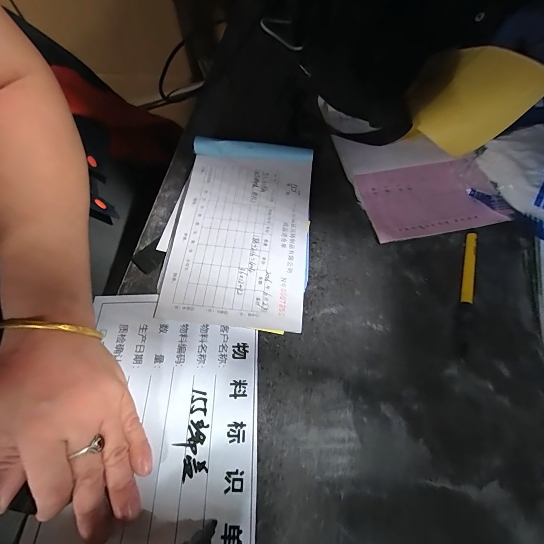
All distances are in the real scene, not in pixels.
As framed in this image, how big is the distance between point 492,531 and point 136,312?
30.4 cm

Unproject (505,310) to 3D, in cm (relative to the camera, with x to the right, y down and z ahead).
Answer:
(21.0, 3.5, 26.2)

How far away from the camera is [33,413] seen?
0.168 metres

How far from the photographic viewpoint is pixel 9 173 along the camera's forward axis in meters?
0.207

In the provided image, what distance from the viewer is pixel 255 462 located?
0.209 m

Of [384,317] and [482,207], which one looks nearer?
[384,317]

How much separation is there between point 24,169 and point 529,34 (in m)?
0.499

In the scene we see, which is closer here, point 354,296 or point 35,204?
point 35,204

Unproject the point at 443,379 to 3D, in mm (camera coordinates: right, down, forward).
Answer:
(138, 87, 235)

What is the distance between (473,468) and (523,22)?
43.0 cm

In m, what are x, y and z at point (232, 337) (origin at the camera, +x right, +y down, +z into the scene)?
(-0.034, 0.056, 0.250)

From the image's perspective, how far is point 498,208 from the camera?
12.16 inches

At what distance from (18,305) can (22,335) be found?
0.072 feet

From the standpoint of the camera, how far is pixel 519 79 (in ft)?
0.894

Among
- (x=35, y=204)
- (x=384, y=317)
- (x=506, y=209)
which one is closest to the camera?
(x=35, y=204)

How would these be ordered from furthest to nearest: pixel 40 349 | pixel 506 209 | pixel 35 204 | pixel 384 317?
pixel 506 209
pixel 384 317
pixel 35 204
pixel 40 349

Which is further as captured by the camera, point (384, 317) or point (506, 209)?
point (506, 209)

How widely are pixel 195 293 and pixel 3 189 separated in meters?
0.155

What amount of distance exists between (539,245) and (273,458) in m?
0.311

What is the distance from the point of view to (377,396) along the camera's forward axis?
0.230 metres

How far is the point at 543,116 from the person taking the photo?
0.362 m

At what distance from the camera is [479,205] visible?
311 millimetres

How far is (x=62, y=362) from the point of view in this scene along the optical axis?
189 millimetres
